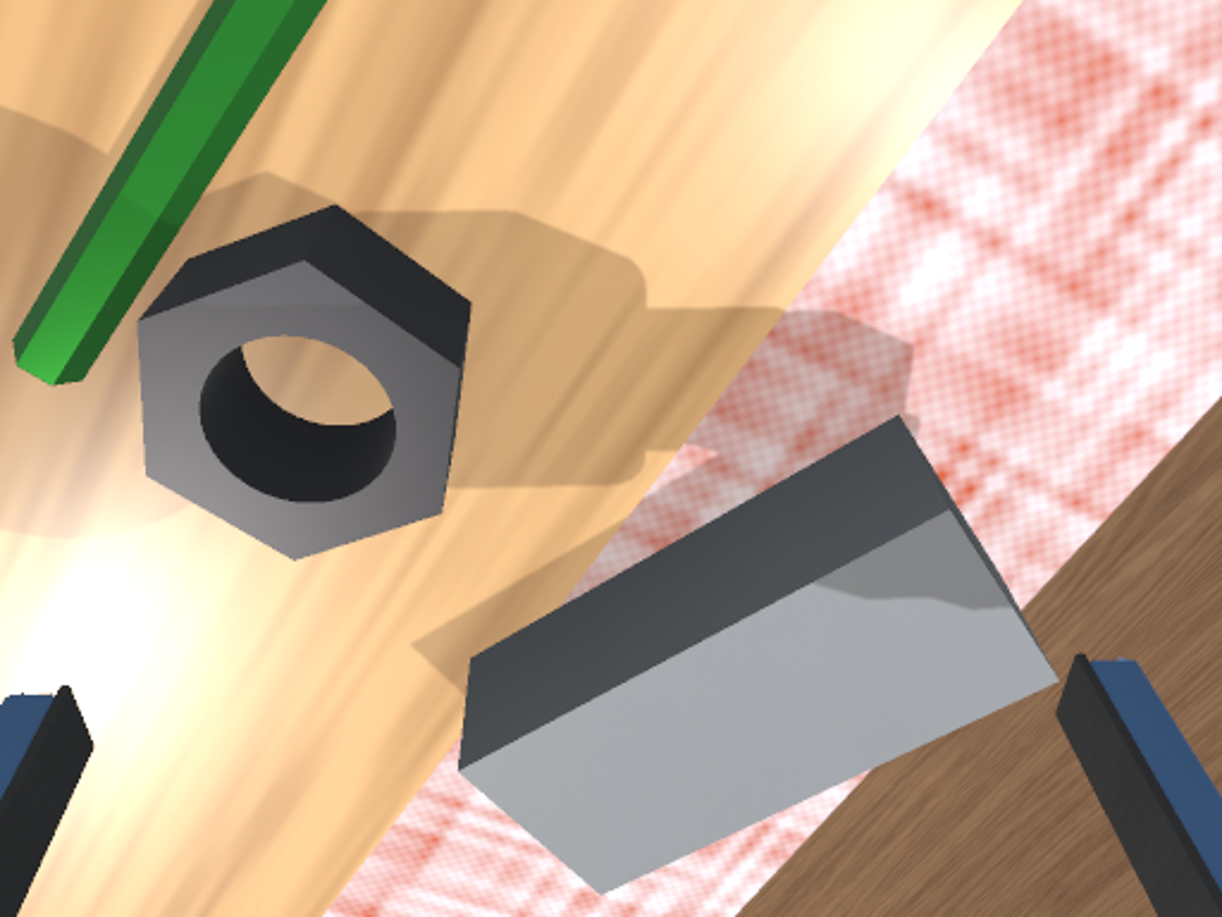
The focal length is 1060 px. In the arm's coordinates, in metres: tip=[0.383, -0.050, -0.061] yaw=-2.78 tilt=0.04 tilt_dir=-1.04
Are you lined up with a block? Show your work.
Block: at (748, 667)
Where the gripper would land: (578, 501)
Offset right in the picture ≈ 0.020 m
Offset up in the picture ≈ -0.011 m
Picture right, in the arm's axes = (cos(yaw), sin(yaw)) = (cos(-2.78), sin(-2.78)) = (-0.935, -0.354)
Picture up, in the arm's axes = (-sin(yaw), cos(yaw)) = (0.354, -0.935)
Move = offset right * picture right + offset up * picture up = 0.020 * (-0.935, -0.354) + (-0.011) * (0.354, -0.935) = (-0.023, 0.003) m
Goal = tip + move = (0.383, -0.050) + (-0.023, 0.003) = (0.360, -0.047) m
Length of the move = sqrt((-0.023)^2 + 0.003^2) = 0.023 m
Lined up (within 0.02 m)? 0.023 >= 0.02, so no
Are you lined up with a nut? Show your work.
Nut: at (280, 450)
Where the gripper would land: (578, 501)
Offset right in the picture ≈ -0.035 m
Offset up in the picture ≈ 0.014 m
Picture right, in the arm's axes = (cos(yaw), sin(yaw)) = (cos(-2.78), sin(-2.78)) = (-0.935, -0.354)
Picture up, in the arm's axes = (-sin(yaw), cos(yaw)) = (0.354, -0.935)
Move = offset right * picture right + offset up * picture up = -0.035 * (-0.935, -0.354) + 0.014 * (0.354, -0.935) = (0.038, -0.001) m
Goal = tip + move = (0.383, -0.050) + (0.038, -0.001) = (0.421, -0.051) m
Length of the move = sqrt(0.038^2 + (-0.001)^2) = 0.038 m
Lined up (within 0.02 m)? 0.038 >= 0.02, so no
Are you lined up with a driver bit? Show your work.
Driver bit: at (158, 180)
Where the gripper would land: (578, 501)
Offset right in the picture ≈ -0.042 m
Offset up in the picture ≈ 0.046 m
Picture right, in the arm's axes = (cos(yaw), sin(yaw)) = (cos(-2.78), sin(-2.78)) = (-0.935, -0.354)
Picture up, in the arm's axes = (-sin(yaw), cos(yaw)) = (0.354, -0.935)
Move = offset right * picture right + offset up * picture up = -0.042 * (-0.935, -0.354) + 0.046 * (0.354, -0.935) = (0.056, -0.028) m
Goal = tip + move = (0.383, -0.050) + (0.056, -0.028) = (0.439, -0.078) m
Length of the move = sqrt(0.056^2 + (-0.028)^2) = 0.063 m
Lined up (within 0.02 m)? 0.063 >= 0.02, so no
